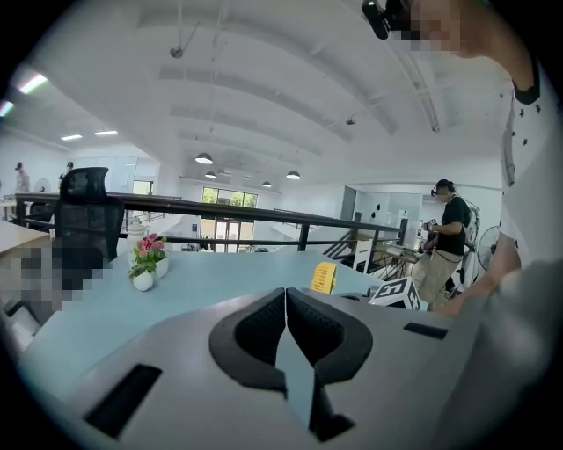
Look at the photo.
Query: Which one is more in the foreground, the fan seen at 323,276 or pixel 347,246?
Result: The fan seen at 323,276.
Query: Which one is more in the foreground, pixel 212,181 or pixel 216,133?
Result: Pixel 216,133.
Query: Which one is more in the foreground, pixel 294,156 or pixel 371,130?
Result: Pixel 371,130.
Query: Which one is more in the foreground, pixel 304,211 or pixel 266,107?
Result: Pixel 266,107.
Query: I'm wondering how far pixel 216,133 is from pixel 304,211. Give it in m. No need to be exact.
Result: 4.6 m.
